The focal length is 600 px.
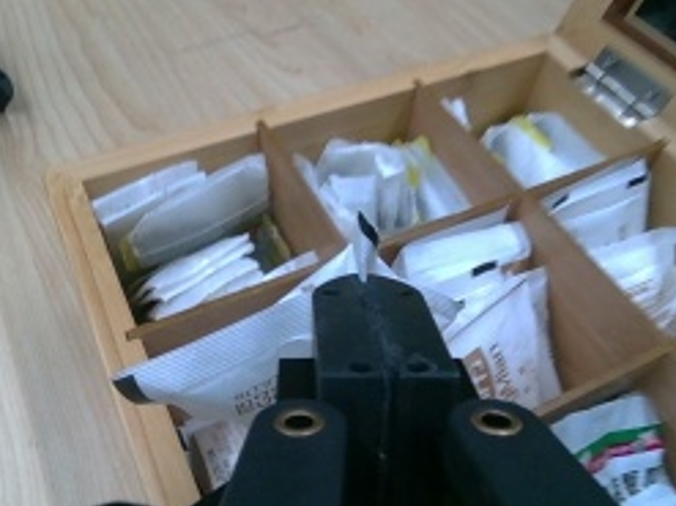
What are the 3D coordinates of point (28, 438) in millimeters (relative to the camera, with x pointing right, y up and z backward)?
(-118, -71, -217)

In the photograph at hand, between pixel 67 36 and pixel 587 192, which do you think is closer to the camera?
pixel 587 192

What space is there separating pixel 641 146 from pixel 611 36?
54 millimetres

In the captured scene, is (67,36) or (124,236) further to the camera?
(67,36)

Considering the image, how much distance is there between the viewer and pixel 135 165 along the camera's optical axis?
20.8 centimetres

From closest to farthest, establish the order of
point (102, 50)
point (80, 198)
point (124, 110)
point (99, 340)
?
1. point (99, 340)
2. point (80, 198)
3. point (124, 110)
4. point (102, 50)

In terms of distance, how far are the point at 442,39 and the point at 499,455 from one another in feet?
1.266

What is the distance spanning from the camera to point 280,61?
0.381m

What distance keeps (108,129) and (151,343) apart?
0.662 ft

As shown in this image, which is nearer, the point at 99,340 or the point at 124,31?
the point at 99,340

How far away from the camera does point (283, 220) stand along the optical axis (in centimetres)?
22.8

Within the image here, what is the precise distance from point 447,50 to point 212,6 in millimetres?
164

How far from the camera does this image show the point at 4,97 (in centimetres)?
32.3

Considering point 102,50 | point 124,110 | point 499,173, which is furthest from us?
point 102,50

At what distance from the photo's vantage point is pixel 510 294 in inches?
7.98

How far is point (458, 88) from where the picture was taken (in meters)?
0.261

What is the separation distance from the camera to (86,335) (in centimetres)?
24.8

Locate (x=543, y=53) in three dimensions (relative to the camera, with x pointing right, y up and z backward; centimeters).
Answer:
(9.1, 8.9, -27.2)

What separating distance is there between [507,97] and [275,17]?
0.201m

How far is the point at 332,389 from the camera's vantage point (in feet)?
0.256

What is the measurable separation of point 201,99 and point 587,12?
8.17 inches

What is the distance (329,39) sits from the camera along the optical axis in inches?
15.77

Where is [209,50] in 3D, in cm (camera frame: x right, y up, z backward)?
(-8.3, 13.0, -38.4)
